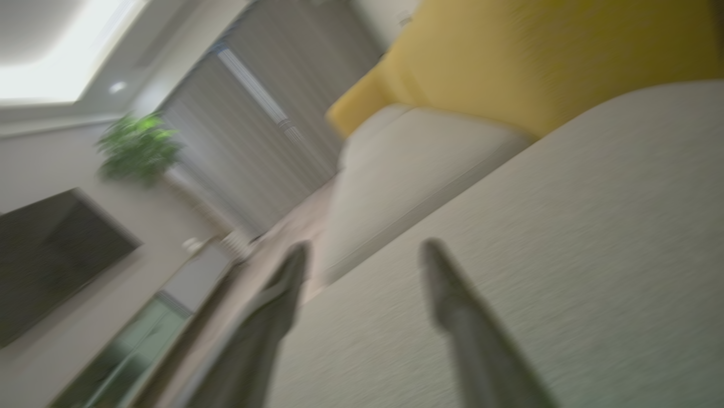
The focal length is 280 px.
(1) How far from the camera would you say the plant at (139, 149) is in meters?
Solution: around 2.84 m
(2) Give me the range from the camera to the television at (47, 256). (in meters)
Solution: around 1.86 m
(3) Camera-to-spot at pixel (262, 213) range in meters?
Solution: around 3.98 m
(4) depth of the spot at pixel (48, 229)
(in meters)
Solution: around 1.97 m
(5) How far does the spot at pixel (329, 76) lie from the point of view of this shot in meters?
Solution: around 3.44 m
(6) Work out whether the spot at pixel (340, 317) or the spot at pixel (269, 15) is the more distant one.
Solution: the spot at pixel (269, 15)
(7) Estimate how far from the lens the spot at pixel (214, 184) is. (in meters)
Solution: around 3.85 m
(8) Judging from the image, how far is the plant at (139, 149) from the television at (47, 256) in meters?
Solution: around 1.34 m
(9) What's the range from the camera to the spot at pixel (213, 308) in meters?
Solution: around 2.59 m
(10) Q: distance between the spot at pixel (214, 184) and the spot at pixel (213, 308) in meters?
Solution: around 1.87 m
